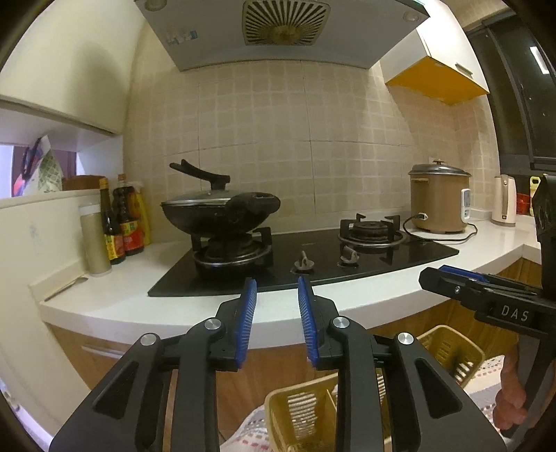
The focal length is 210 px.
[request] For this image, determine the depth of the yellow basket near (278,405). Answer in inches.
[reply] It's roughly 4.8 in from the lens.
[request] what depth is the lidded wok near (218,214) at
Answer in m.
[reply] Roughly 0.422 m.
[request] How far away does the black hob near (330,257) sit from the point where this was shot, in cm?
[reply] 48.4 cm, roughly.
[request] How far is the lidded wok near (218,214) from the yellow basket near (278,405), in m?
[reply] Best guess: 0.363 m.
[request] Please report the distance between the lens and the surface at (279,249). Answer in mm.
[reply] It's 586 mm away.
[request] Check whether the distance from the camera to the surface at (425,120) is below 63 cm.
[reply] No.
